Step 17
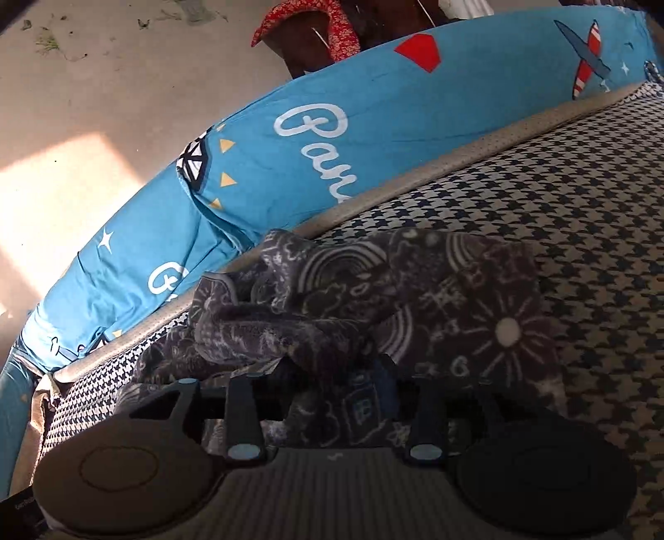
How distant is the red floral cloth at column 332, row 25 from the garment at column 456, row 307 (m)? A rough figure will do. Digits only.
1.12
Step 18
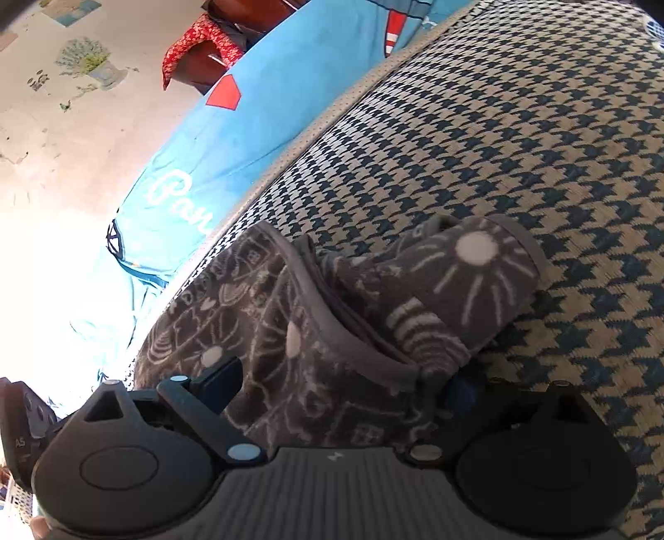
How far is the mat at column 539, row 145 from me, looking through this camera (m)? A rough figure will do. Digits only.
0.16
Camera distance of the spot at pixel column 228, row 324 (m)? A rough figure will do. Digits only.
0.18
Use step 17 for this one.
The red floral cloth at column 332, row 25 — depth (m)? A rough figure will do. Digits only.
0.79
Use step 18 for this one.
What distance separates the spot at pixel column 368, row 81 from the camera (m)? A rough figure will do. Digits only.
0.37
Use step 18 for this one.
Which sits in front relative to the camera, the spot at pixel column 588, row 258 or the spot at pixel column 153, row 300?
spot at pixel column 588, row 258
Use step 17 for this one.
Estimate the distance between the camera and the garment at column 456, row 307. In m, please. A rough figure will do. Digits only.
0.19
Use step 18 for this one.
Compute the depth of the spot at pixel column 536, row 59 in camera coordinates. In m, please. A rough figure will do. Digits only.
0.18
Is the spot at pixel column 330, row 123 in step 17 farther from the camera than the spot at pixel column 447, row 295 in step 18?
Yep.
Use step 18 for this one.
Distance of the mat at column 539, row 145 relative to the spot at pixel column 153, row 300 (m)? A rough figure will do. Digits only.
0.61
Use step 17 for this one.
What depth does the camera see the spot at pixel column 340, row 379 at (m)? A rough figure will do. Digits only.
0.18
